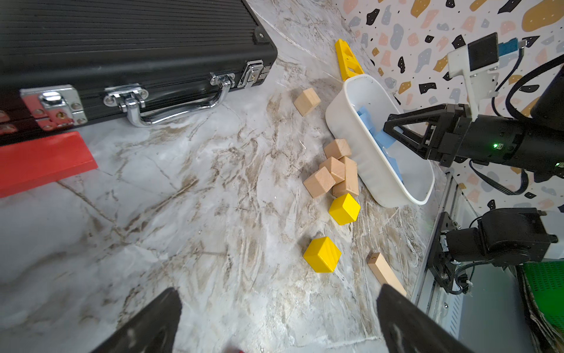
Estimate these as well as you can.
1. sideways offset the ribbed black case located at x=95, y=46 vs gripper
I'd say 14.1 cm to the left.
2. Please estimate how far the white tub located at x=361, y=92 lies ahead of the gripper tips along its pointing axis.
39.8 cm.
3. Up or down, going by the wrist camera, to point the end effector at the ribbed black case located at x=95, y=46?
Head up to aim at the ribbed black case located at x=95, y=46.
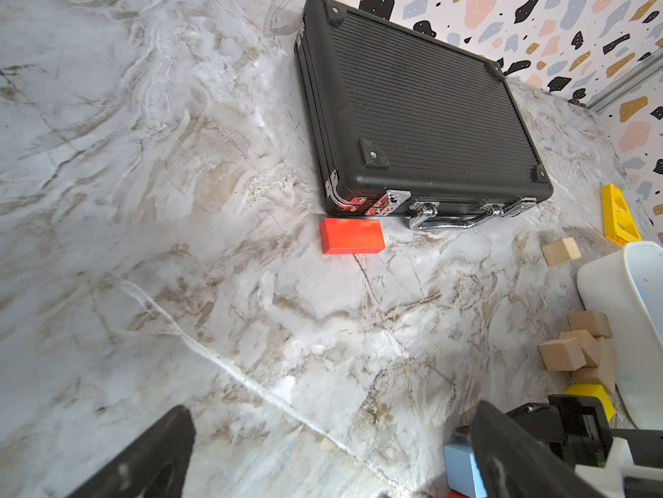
4. sideways offset the ribbed black case located at x=415, y=120 vs gripper
I'd say 8.3 cm to the right.
5. Please estimate how far the ribbed black case located at x=415, y=120 lies ahead of the gripper tips along its pointing axis.
24.5 cm.
6. Up or down, going by the wrist camera, to point the end effector at the ribbed black case located at x=415, y=120?
Head up to aim at the ribbed black case located at x=415, y=120.
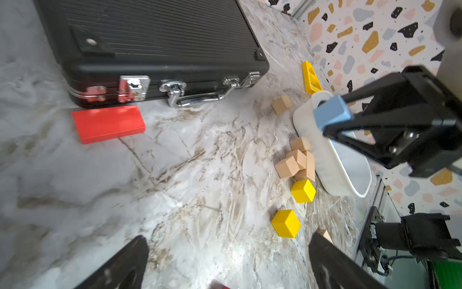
7. sideways offset the ribbed black case located at x=190, y=41 vs gripper
I'd say 5.0 cm to the left.
8. Please estimate how far the ribbed black case located at x=190, y=41 lies ahead of the gripper tips along its pointing axis.
18.5 cm.
9. Up or down, going by the wrist camera, to point the end effector at the ribbed black case located at x=190, y=41?
Head up to aim at the ribbed black case located at x=190, y=41.
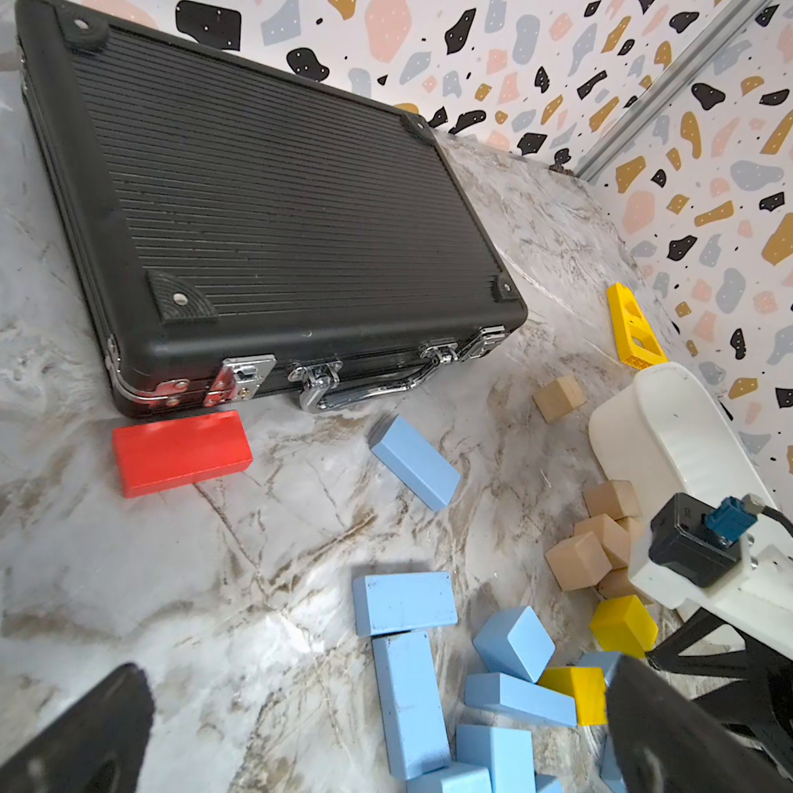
10. sideways offset the ribbed black case located at x=284, y=252 vs gripper
I'd say 5.1 cm to the left.
11. Please estimate how far the ribbed black case located at x=284, y=252 lies ahead of the gripper tips along its pointing axis.
19.8 cm.
12. Up or down, going by the wrist camera, to point the end effector at the ribbed black case located at x=284, y=252?
Head up to aim at the ribbed black case located at x=284, y=252.
